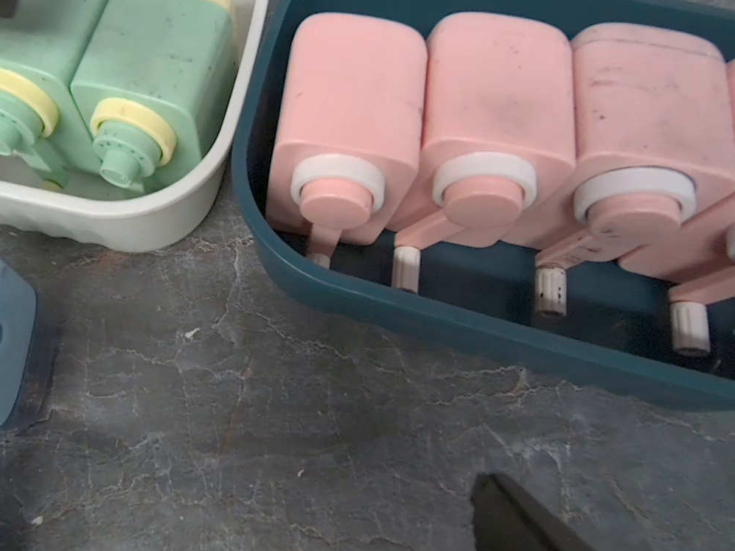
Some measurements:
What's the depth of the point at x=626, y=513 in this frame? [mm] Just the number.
245

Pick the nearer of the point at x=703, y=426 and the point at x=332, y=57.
point at x=332, y=57

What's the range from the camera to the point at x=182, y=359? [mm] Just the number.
217

